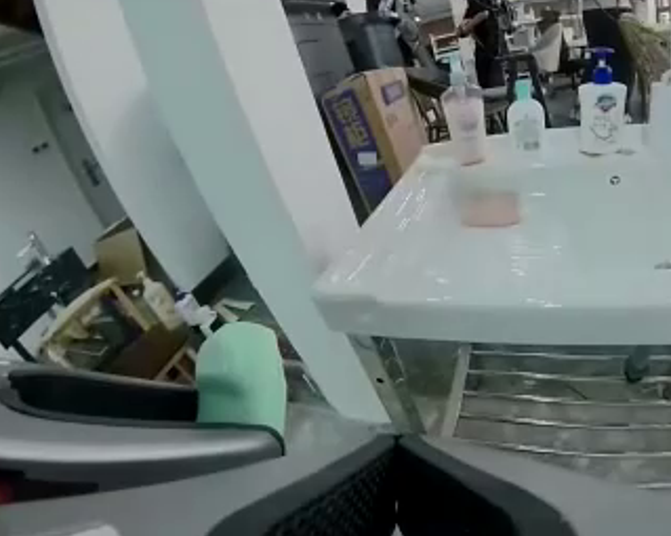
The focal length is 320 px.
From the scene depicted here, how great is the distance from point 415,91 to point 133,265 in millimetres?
1623

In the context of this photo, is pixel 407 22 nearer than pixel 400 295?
No

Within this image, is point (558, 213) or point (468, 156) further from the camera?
point (468, 156)

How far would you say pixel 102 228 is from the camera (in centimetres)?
192.1

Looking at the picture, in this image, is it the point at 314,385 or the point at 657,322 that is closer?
the point at 657,322

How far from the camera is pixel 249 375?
117 mm

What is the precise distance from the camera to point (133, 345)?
1394mm

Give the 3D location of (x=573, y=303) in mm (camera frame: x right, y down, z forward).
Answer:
(177, 26, 196)

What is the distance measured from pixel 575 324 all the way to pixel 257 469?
240mm

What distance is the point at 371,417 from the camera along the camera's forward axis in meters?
1.069

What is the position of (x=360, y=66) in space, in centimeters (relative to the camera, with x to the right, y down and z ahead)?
(11.0, -116.3, 167.1)

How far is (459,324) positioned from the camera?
10.01 inches

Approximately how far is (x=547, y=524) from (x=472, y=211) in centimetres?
47.2

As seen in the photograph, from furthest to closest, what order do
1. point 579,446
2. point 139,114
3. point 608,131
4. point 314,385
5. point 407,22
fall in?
point 407,22 → point 139,114 → point 314,385 → point 579,446 → point 608,131

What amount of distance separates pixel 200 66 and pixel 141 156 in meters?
1.053

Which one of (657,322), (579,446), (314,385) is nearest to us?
(657,322)

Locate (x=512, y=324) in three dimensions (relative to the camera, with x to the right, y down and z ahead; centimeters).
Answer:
(14.2, 4.6, 22.9)

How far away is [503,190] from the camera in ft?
1.644

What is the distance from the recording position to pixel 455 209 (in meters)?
0.488

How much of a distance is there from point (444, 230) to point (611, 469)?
87.9 centimetres

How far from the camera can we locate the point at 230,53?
1.721 ft

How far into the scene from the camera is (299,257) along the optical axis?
72.1cm

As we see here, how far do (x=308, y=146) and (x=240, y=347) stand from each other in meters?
0.673
